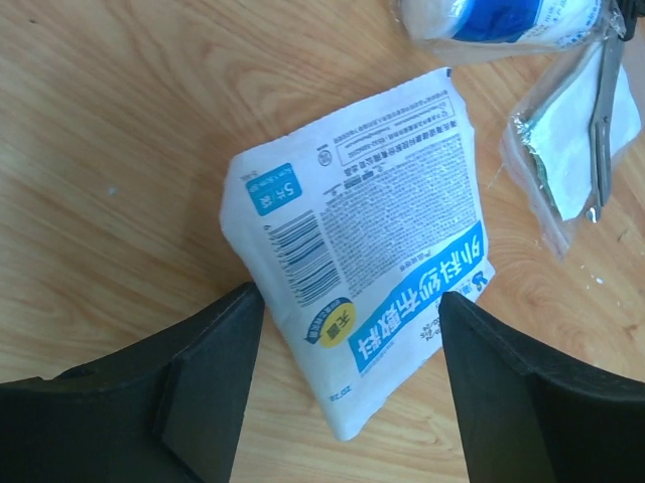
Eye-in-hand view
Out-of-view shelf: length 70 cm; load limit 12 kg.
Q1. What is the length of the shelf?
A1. The shelf is 70 cm long.

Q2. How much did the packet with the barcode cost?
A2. Can't tell from the photo.

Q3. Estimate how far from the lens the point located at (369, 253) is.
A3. around 0.152 metres

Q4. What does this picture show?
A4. A white packet with blue and yellow printing lies on a wooden surface between two dark gripper fingers, with scissors and other plastic-wrapped items at the upper right.

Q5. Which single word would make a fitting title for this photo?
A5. Packet

